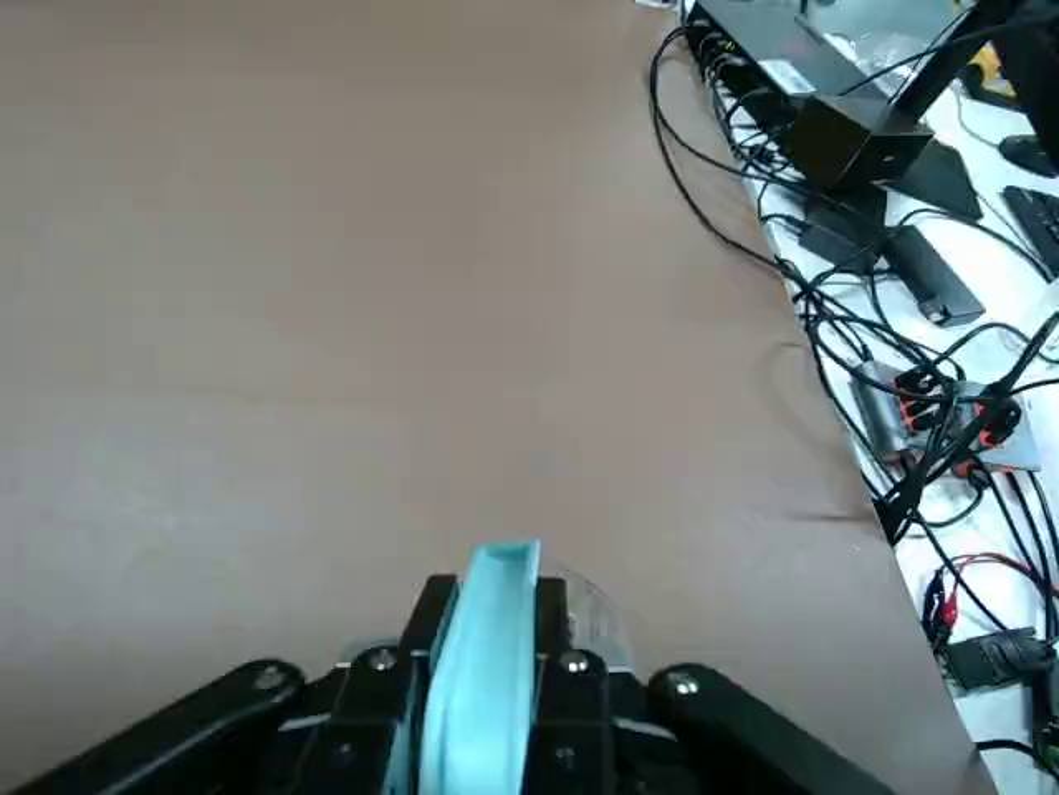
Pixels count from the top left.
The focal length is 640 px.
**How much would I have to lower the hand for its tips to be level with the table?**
To bring its tips level with the table, the hand must descend 9.5 in.

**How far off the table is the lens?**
The camera is 15.6 in above the table.

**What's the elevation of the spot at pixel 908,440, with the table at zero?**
The spot at pixel 908,440 is 0.9 in above the table.

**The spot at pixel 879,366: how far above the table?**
The spot at pixel 879,366 is 1.0 in above the table.

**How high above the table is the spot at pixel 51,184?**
Relative to the table, the height of the spot at pixel 51,184 is 0.0 in.

